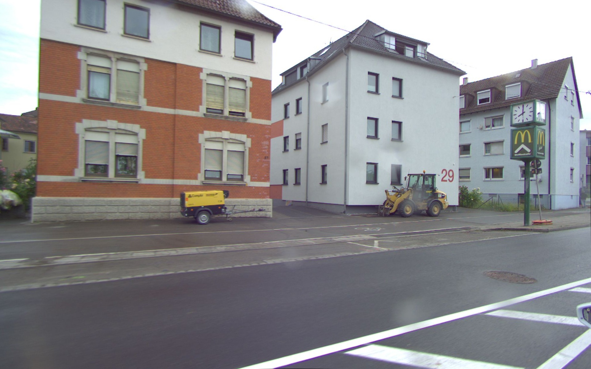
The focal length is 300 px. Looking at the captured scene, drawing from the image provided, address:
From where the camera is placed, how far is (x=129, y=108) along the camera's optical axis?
13.5 meters

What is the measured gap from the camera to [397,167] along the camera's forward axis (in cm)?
2067

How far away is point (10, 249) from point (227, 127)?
962cm

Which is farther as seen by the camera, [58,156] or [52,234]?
[58,156]

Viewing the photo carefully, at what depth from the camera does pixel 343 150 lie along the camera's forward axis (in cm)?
1898

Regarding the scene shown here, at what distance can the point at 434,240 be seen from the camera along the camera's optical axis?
383 inches

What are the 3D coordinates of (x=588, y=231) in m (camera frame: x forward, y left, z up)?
(11.70, -11.20, -1.65)

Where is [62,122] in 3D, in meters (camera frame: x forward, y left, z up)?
(12.48, 9.67, 2.56)

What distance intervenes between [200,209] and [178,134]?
3932 mm

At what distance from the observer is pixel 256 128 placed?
15933mm

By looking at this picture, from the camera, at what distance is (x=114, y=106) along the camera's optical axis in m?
13.3

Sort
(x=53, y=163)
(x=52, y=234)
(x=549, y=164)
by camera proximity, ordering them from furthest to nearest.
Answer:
(x=549, y=164)
(x=53, y=163)
(x=52, y=234)

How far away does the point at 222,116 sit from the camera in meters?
15.1

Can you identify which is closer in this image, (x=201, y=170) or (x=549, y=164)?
(x=201, y=170)

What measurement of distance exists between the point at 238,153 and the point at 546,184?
29.3 metres

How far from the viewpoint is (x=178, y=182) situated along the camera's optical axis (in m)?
14.3

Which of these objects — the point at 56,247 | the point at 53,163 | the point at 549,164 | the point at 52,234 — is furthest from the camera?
the point at 549,164

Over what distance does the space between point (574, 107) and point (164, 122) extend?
42581mm

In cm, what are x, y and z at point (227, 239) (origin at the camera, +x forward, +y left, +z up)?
(969, 225, -161)

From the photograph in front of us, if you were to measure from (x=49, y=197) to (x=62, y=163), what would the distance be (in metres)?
1.41

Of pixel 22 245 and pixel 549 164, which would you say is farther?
pixel 549 164

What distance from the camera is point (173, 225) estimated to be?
12109mm

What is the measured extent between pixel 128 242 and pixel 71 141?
6.91 metres
